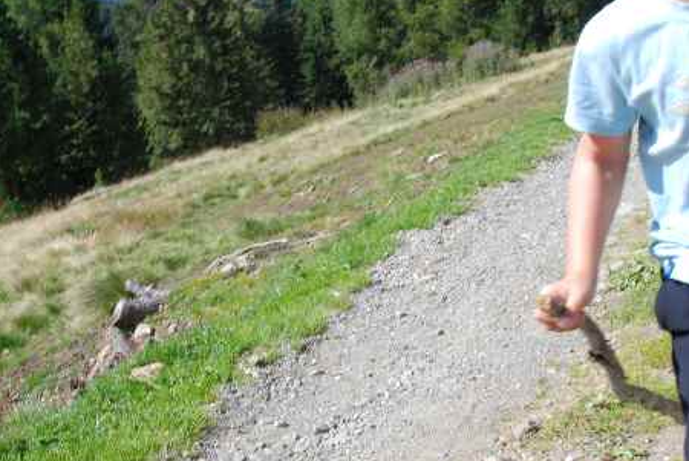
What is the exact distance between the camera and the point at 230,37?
2147 inches

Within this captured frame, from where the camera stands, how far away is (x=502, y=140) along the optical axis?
1367 centimetres

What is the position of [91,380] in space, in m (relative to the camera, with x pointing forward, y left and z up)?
(7.51, 1.95, -1.15)

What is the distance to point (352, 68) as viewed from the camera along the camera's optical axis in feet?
212

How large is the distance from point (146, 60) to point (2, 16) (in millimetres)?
10301

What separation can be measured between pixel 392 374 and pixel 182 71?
47.6 metres

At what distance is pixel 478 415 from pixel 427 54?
49.9 m

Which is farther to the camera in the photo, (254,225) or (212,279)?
(254,225)

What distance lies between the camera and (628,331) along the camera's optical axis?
532 centimetres

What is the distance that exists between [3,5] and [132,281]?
115 feet

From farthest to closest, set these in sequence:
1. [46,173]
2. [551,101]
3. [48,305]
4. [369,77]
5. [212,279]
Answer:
[369,77]
[46,173]
[551,101]
[48,305]
[212,279]

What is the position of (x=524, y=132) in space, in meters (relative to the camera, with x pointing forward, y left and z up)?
(13.56, -2.45, 1.35)

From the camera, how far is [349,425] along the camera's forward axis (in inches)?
207

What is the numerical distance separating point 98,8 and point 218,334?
59.7 meters

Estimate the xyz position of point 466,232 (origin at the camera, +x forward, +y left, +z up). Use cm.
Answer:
(864, -106, -1)

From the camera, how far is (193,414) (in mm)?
5524

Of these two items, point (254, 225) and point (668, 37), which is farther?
point (254, 225)

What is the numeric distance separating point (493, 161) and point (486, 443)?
7.39m

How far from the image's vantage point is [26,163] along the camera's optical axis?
43.2 metres

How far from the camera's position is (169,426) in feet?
17.7

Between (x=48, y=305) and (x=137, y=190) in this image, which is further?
(x=137, y=190)

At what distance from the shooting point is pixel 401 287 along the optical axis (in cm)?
747

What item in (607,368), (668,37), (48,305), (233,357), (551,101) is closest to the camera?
(668,37)
